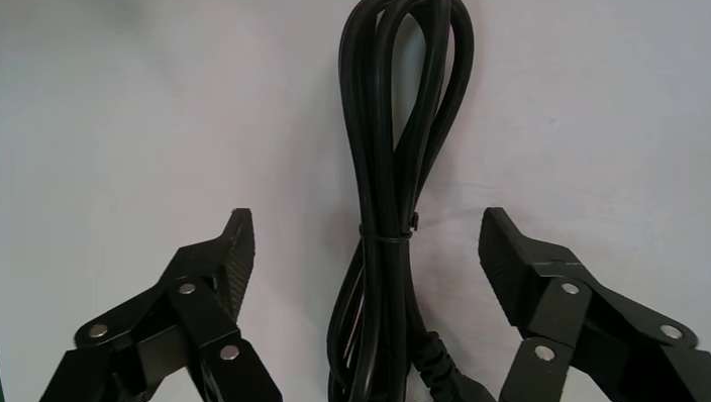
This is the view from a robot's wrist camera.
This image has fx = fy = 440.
**Determine whether pixel 574,95 is positioned farther from the camera than pixel 298,287. True or false?**
false

**depth from camera for pixel 432,206
(in millimeters)**
185

**Depth difference? pixel 172,98 vs. pixel 592,96. (in millimeters)**
58

